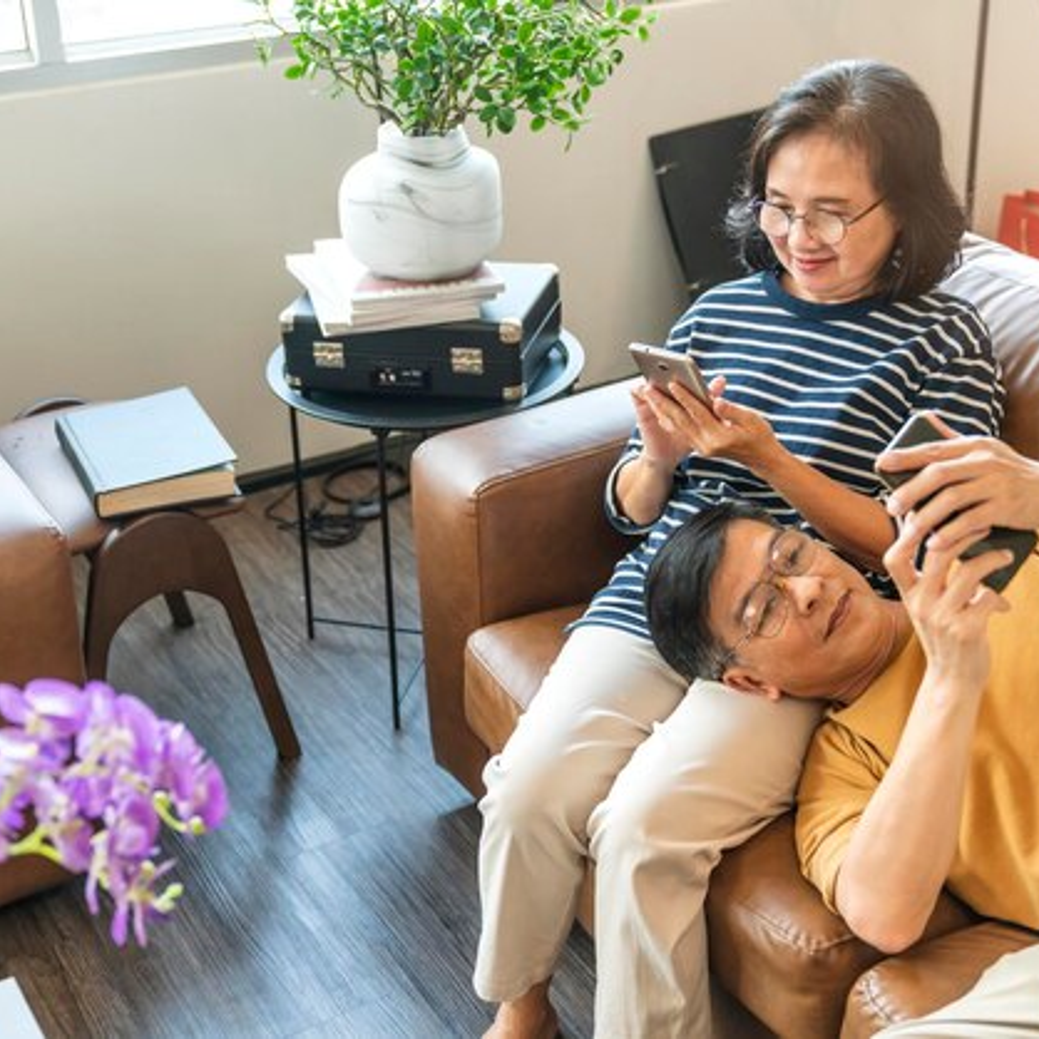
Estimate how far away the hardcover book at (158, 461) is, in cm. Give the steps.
Edge pixels: (74, 468), (225, 438)
Real size ≈ 22.0 cm
Size in pixels = √((225 − 74)² + (468 − 438)²) = 154 px
Focal length ≈ 1730 px
Distance = focal length × real size ÷ size in pixels = 1730 × 22.0 ÷ 154 = 247.1 cm
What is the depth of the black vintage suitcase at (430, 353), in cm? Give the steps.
Edge pixels: (280, 328), (561, 328)
Real size ≈ 40.0 cm
Size in pixels = 561 − 280 = 281 px
Distance = focal length × real size ÷ size in pixels = 1730 × 40.0 ÷ 281 = 246.3 cm
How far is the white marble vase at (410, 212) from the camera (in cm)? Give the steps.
Edge pixels: (337, 203), (503, 204)
Real size ≈ 23.4 cm
Size in pixels = √((503 − 337)² + (204 − 203)²) = 166 px
Distance = focal length × real size ÷ size in pixels = 1730 × 23.4 ÷ 166 = 243.9 cm
